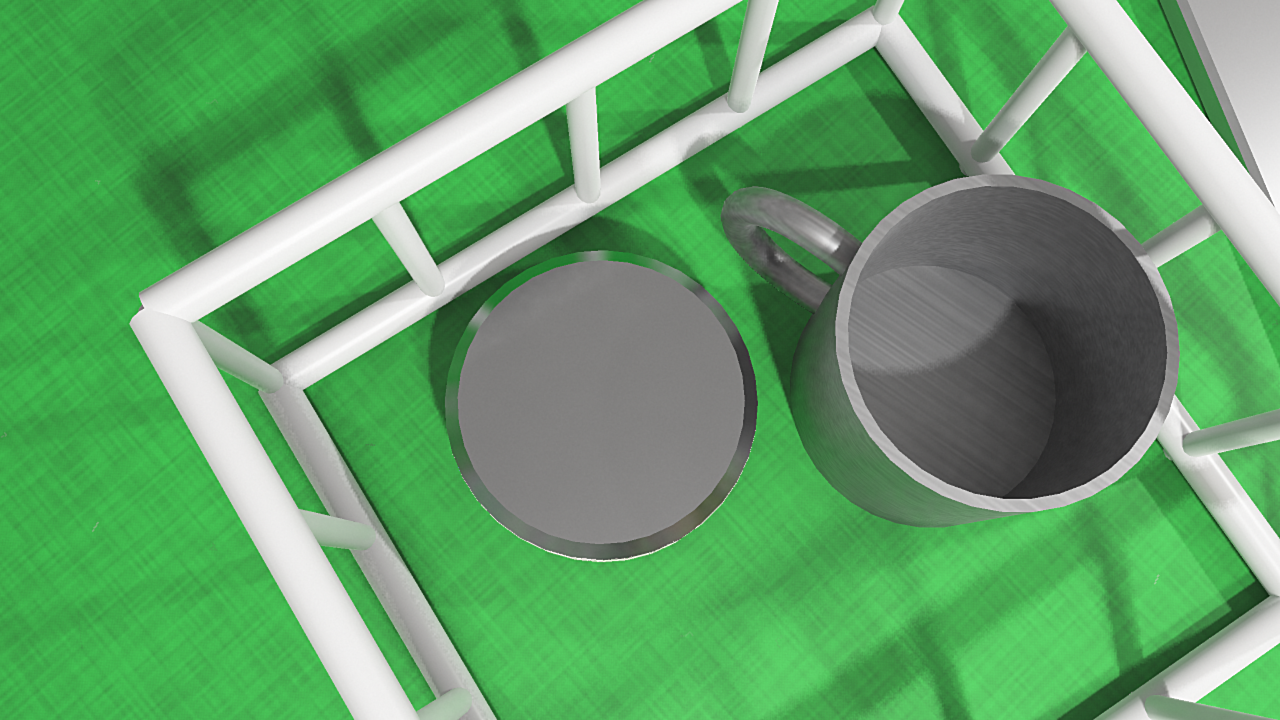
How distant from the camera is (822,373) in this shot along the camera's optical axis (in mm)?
293

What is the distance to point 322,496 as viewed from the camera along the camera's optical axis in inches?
12.94

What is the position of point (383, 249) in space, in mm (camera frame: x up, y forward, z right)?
(34, 354, -78)

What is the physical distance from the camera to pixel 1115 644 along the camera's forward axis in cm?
33.5

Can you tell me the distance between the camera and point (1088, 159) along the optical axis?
36.3 cm

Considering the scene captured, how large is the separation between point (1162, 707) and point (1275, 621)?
45 mm

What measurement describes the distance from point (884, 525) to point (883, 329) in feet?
0.191

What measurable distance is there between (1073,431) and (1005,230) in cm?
6.0

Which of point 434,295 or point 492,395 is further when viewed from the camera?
point 434,295

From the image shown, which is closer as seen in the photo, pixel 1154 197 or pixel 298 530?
pixel 298 530

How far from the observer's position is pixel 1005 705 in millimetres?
332

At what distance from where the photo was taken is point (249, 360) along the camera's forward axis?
30.3 cm

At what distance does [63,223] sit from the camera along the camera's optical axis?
13.95 inches

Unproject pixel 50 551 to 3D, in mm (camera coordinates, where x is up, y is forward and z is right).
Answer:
(-55, 336, -171)

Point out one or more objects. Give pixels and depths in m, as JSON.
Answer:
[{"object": "can", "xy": [601, 405], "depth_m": 0.311}]

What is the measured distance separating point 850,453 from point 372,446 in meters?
0.141

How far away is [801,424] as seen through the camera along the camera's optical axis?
336mm

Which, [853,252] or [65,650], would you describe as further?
[65,650]
